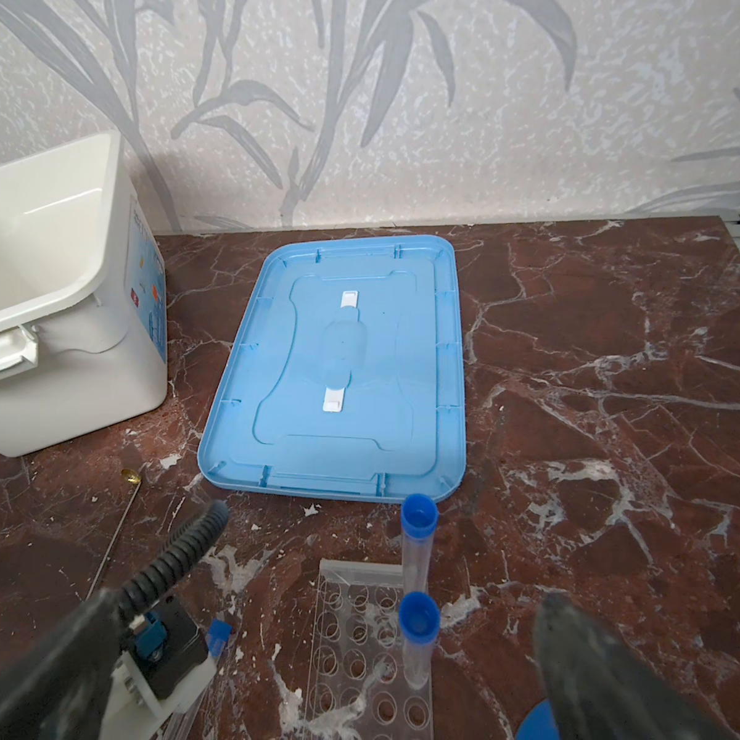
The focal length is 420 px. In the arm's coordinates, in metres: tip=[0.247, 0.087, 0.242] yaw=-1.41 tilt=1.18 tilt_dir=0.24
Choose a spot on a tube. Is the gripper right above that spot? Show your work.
Tube: pixel (420, 512)
Where the gripper would land: (386, 703)
Offset right in the image ~ 0.031 m
Offset up in the image ~ 0.052 m
Image right, in the arm's axes = (cos(yaw), sin(yaw)) = (cos(-1.41), sin(-1.41)) = (0.160, -0.987)
Image up, in the arm's axes = (-sin(yaw), cos(yaw)) = (0.987, 0.160)
Move = offset right * image right + offset up * image up = 0.031 * (0.160, -0.987) + 0.052 * (0.987, 0.160) = (0.056, -0.022) m
Goal = tip + move = (0.247, 0.087) + (0.056, -0.022) = (0.303, 0.065) m
Distance to move = sqrt(0.056**2 + (-0.022)**2) = 0.060 m
Lined up (within 0.02 m)? 0.060 >= 0.02, so no
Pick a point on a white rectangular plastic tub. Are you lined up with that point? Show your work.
White rectangular plastic tub: pixel (5, 327)
Where the gripper would land: (386, 703)
Offset right in the image ~ -0.255 m
Offset up in the image ~ 0.210 m
Image right, in the arm's axes = (cos(yaw), sin(yaw)) = (cos(-1.41), sin(-1.41)) = (0.160, -0.987)
Image up, in the arm's axes = (-sin(yaw), cos(yaw)) = (0.987, 0.160)
Move = offset right * image right + offset up * image up = -0.255 * (0.160, -0.987) + 0.210 * (0.987, 0.160) = (0.166, 0.285) m
Goal = tip + move = (0.247, 0.087) + (0.166, 0.285) = (0.413, 0.372) m
Distance to move = sqrt(0.166**2 + 0.285**2) = 0.330 m
Lined up (within 0.02 m)? 0.330 >= 0.02, so no
